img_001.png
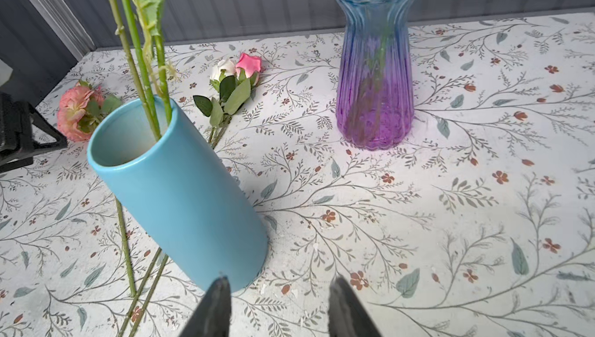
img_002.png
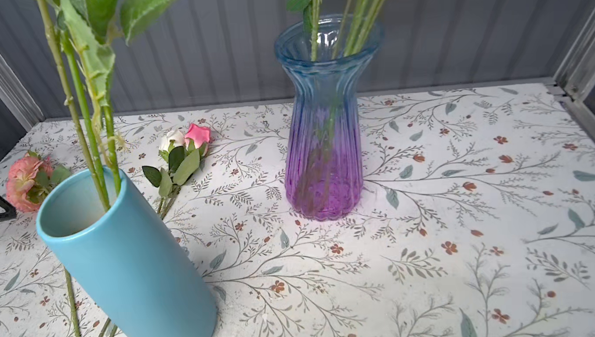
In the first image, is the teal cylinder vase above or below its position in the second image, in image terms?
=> Above.
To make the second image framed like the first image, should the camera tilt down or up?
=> Down.
